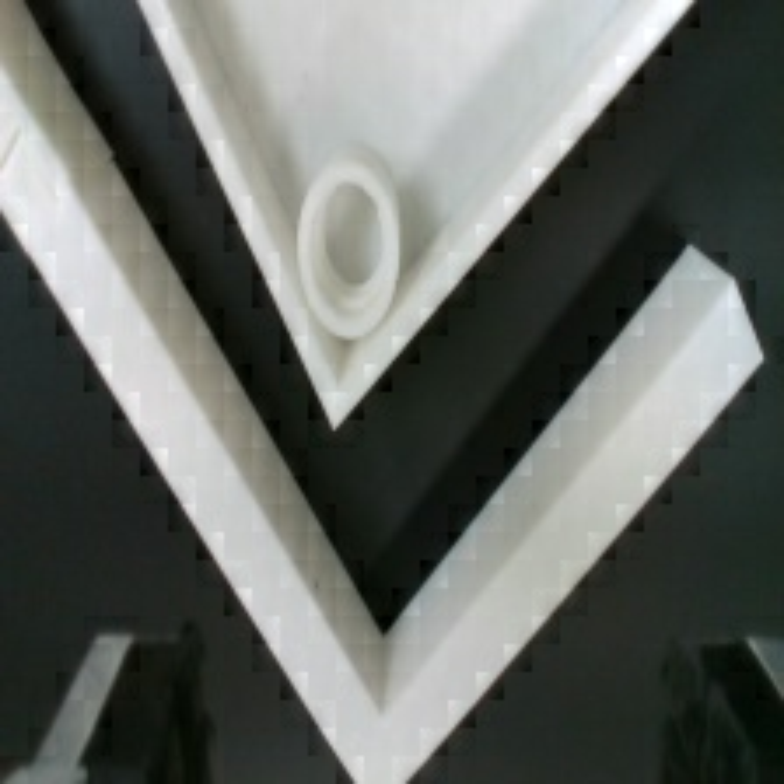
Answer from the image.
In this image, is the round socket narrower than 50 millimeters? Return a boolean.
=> True
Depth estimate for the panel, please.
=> 191 millimeters
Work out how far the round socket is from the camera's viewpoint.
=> 201 millimeters
